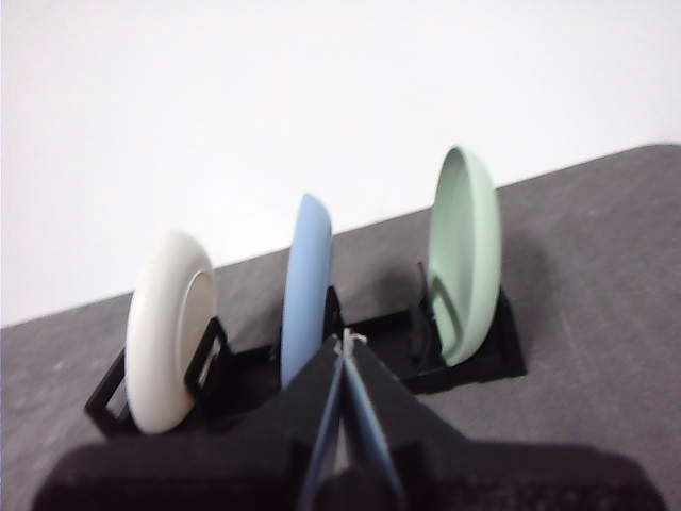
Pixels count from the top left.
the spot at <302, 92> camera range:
28 in.
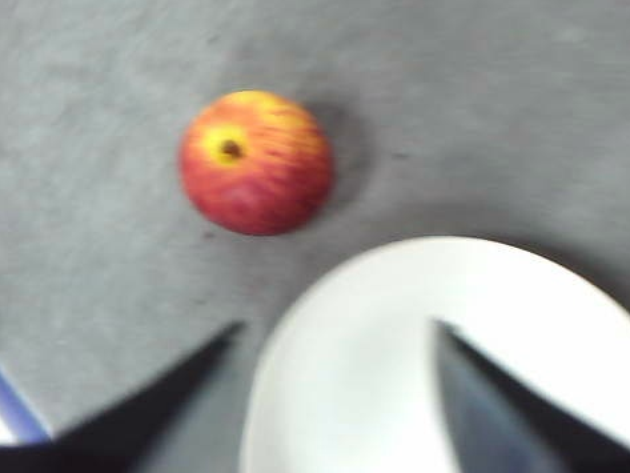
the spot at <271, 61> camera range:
14 in.
